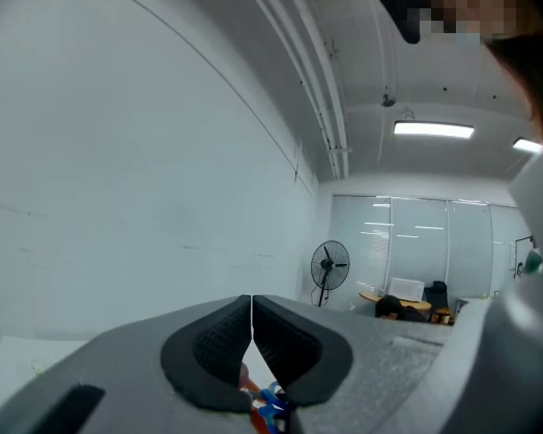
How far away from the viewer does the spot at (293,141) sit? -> 1907 mm
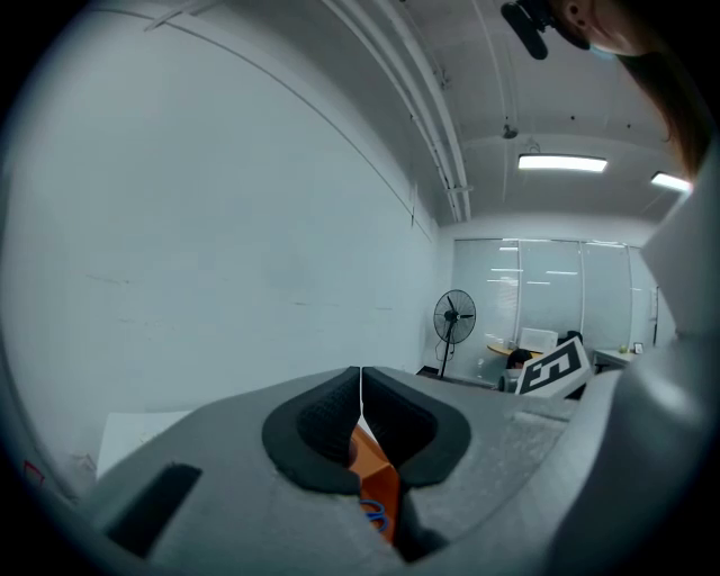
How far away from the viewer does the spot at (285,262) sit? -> 694 mm
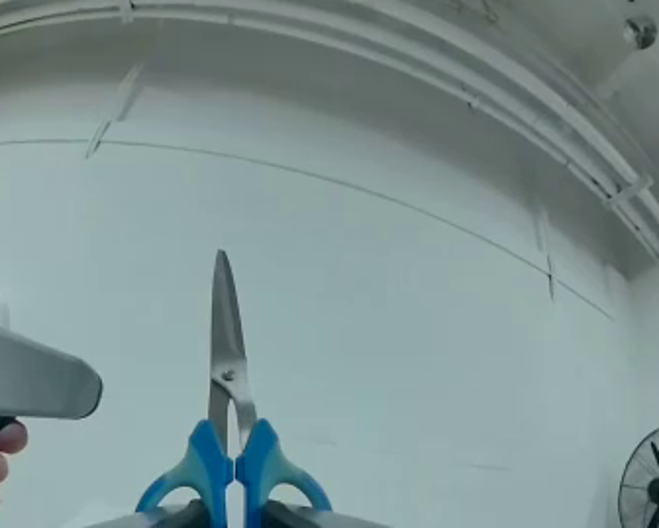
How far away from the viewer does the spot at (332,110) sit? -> 1636 mm
